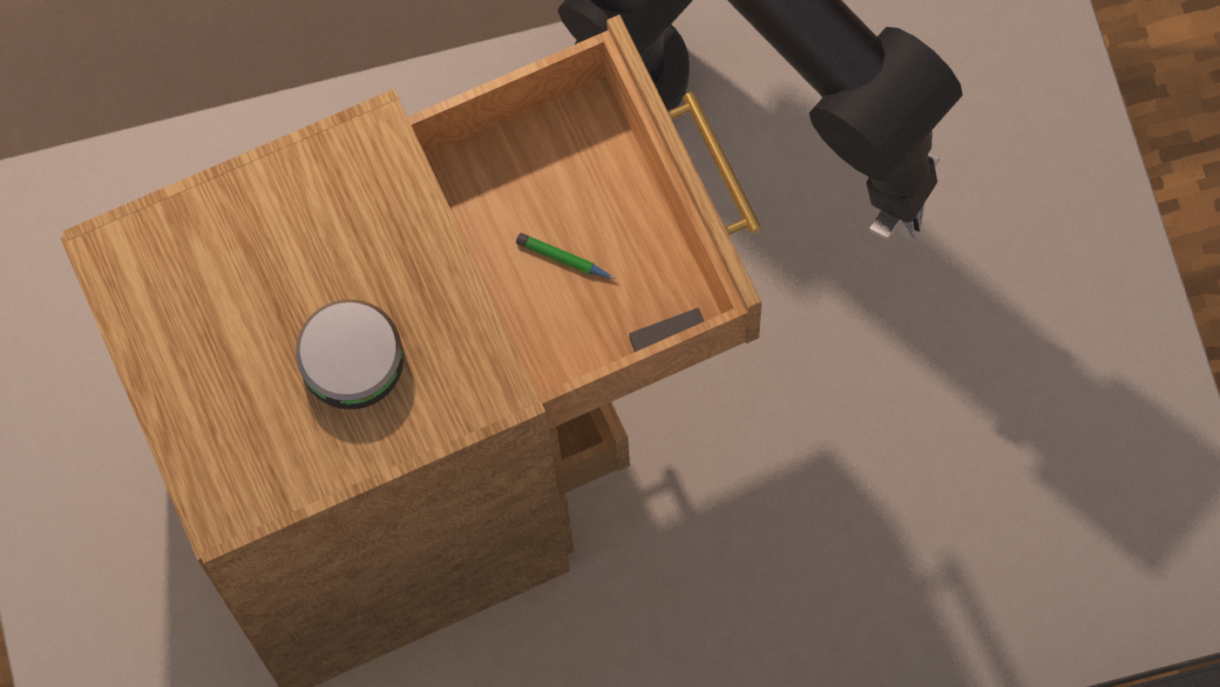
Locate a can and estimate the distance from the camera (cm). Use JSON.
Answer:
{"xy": [349, 354], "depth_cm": 257.3}

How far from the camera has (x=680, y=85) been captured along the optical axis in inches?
128.07

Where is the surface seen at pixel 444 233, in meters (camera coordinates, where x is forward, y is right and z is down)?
(2.638, -0.136, -0.091)

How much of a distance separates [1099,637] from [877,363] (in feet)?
1.14

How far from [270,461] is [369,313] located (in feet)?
0.47

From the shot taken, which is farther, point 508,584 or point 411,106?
point 411,106

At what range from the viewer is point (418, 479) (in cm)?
261.2

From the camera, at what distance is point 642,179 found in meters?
2.77

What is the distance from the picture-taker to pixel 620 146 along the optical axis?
277.5 cm

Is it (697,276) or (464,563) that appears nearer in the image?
(697,276)

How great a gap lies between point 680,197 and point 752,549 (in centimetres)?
57.8

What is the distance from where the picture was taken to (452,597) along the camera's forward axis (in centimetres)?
303.2

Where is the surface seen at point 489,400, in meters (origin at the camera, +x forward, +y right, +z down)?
(2.596, -0.098, 0.046)

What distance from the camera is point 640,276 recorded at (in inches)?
107.87

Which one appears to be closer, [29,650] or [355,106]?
[355,106]

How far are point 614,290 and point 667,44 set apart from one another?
0.59 meters

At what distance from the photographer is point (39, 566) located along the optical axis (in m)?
3.16

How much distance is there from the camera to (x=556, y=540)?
3.01 m
